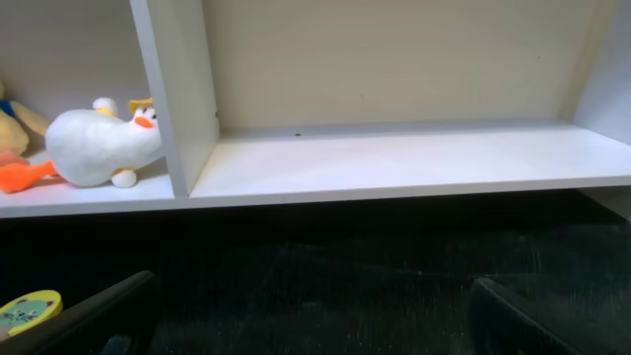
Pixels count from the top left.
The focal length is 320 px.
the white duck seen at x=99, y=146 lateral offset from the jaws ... 205 millimeters left
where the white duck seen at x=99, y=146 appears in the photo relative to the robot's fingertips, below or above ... above
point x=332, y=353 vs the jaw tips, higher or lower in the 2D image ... lower
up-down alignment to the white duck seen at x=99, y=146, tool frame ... 40 millimeters down
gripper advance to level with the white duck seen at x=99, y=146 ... 203 millimeters
